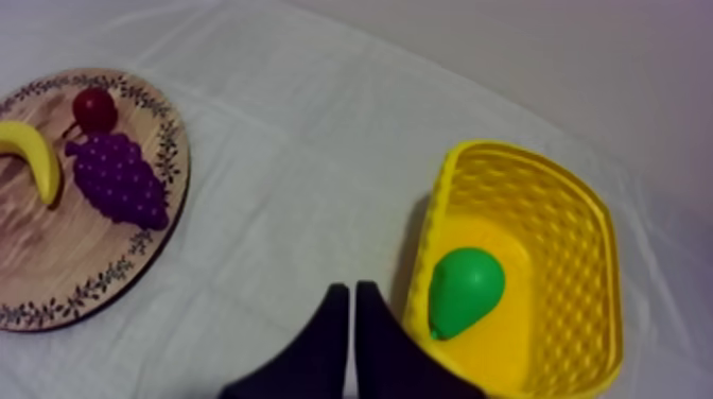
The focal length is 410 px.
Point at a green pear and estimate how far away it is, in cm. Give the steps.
Pixel: (466, 289)
Edge pixels: (467, 247), (467, 328)
Size in the image = 328 − 247 = 81 px
Actual size ≈ 6.8 cm
Distance = focal length × actual size ÷ size in the image = 410 × 6.8 ÷ 81 = 34.4 cm
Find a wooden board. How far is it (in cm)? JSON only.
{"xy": [65, 255], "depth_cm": 27.8}
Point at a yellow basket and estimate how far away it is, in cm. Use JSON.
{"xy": [562, 244], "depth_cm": 37.4}
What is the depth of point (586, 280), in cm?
33.2
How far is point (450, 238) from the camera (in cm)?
39.6
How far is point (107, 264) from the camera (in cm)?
28.3
